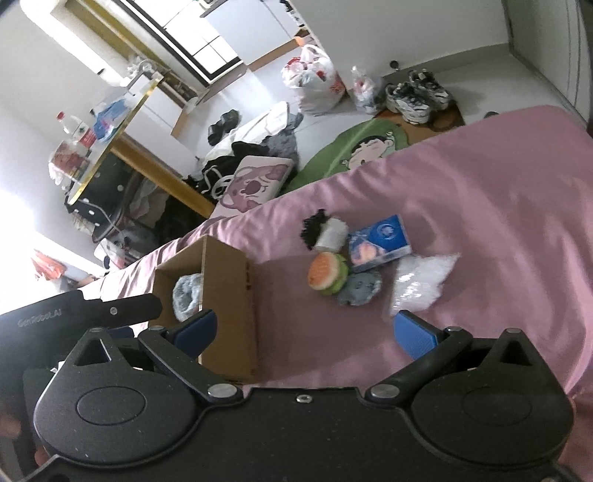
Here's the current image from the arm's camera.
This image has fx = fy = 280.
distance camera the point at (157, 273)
I'd estimate 40 cm.

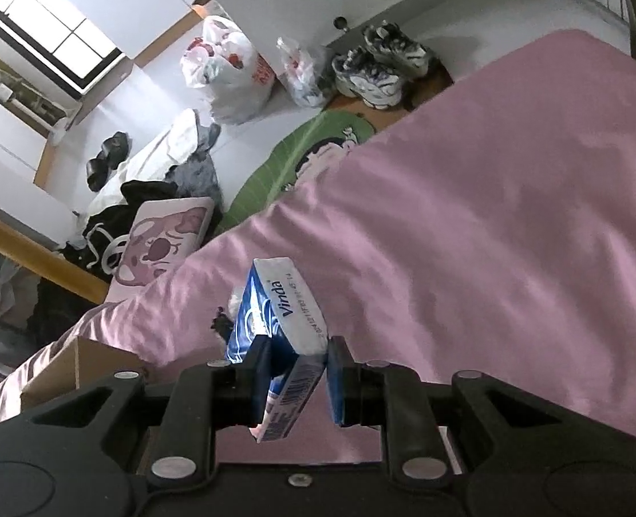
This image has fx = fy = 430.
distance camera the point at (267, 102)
I'd estimate 127 cm.

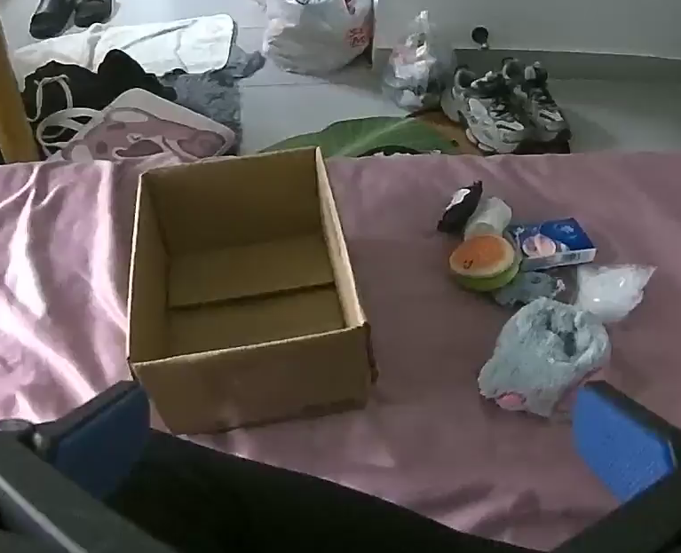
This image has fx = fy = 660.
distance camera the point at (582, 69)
I'd estimate 152 cm.

